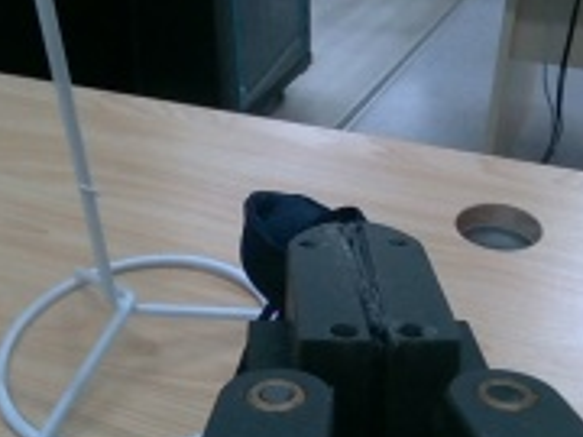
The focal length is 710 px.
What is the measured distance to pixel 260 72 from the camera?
1877 mm

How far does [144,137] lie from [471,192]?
9.40 inches

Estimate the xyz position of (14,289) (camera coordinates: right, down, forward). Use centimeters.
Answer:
(-14.8, 3.8, 37.4)

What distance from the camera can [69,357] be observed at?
1.083 ft

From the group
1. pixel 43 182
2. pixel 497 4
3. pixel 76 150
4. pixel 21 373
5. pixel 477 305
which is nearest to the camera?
pixel 76 150

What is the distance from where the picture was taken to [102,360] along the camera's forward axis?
12.93 inches

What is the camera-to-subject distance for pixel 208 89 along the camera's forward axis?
161.4cm

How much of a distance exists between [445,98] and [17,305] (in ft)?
6.110

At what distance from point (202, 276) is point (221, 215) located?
0.199ft

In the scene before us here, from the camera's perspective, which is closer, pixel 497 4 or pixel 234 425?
pixel 234 425

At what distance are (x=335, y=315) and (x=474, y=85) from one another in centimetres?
218.8

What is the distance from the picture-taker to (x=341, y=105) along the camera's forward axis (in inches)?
82.02

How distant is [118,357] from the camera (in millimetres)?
329

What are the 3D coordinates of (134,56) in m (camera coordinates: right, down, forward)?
(-0.323, -0.332, 1.463)

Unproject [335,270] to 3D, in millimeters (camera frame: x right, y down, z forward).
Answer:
(6, 7, 99)

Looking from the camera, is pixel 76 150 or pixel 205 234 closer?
pixel 76 150

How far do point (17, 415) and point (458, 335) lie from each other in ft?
0.861

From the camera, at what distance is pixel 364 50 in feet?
8.008

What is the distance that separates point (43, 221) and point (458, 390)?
15.44 inches

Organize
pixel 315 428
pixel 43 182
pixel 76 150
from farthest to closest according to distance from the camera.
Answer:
pixel 43 182 > pixel 76 150 > pixel 315 428

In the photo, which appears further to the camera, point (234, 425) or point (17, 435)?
point (17, 435)

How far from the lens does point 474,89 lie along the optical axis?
213.2 centimetres

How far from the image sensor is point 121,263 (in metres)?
0.382
